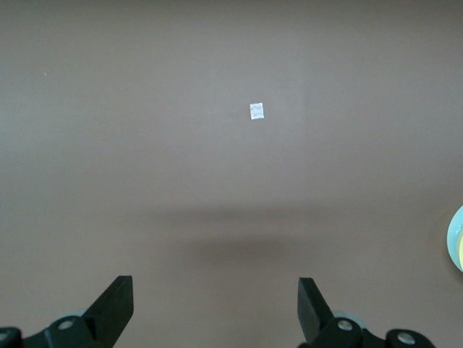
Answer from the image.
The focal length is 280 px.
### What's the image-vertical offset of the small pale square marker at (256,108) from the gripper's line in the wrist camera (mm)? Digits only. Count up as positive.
+161

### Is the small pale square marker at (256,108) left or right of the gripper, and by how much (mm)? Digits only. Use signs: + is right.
+53

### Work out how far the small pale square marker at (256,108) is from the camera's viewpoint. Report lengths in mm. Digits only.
540

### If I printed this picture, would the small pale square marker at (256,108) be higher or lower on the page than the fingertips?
higher

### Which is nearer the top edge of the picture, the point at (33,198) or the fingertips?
the point at (33,198)

